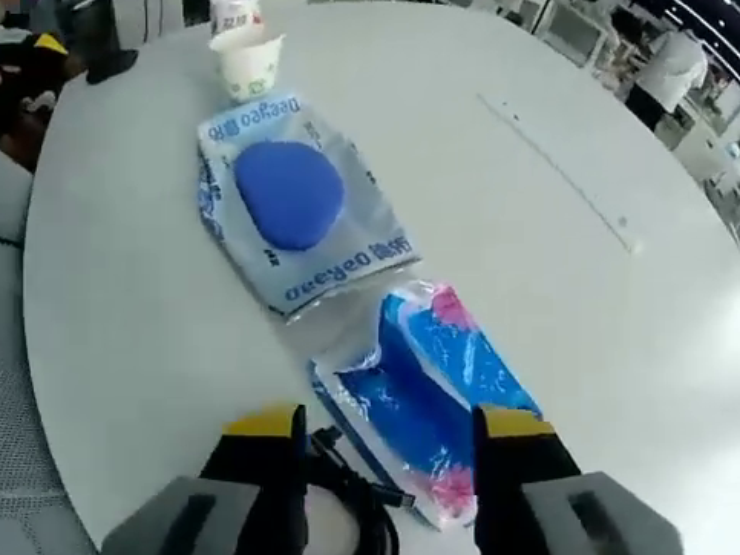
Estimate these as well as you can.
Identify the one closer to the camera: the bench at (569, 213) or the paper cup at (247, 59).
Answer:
It looks like the paper cup is nearer.
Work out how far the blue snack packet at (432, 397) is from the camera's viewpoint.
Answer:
Around 16.4 centimetres.
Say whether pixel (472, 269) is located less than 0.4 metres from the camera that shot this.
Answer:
yep
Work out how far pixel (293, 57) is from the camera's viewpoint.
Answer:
Maybe 36.3 centimetres.
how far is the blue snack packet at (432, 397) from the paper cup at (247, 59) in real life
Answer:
Looks like 29.9 centimetres.
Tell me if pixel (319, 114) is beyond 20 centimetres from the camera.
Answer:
yep
